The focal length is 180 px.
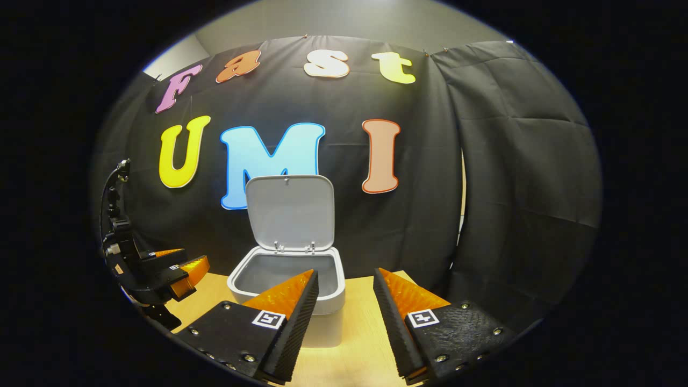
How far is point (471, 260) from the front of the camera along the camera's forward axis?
1.642 feet

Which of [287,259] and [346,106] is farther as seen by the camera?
[346,106]

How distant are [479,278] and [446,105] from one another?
0.830 meters

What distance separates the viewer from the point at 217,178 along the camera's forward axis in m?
0.436

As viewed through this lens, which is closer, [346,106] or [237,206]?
[237,206]

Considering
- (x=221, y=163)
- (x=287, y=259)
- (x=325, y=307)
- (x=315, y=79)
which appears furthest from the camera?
(x=315, y=79)

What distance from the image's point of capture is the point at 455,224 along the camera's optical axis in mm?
596

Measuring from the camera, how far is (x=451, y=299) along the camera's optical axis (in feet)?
1.761

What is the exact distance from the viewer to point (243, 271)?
0.260 meters

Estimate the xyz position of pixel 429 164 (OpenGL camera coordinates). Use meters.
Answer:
(0.329, 0.154, -0.611)

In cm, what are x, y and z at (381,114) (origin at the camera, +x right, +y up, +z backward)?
(13.3, 35.5, -55.4)

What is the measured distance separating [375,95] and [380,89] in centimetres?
4.8

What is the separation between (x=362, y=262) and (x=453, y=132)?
2.328 feet

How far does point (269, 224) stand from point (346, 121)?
436 mm

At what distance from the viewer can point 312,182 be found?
32.9cm

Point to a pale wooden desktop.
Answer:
(355, 333)

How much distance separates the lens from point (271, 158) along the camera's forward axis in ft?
1.532

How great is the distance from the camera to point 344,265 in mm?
629
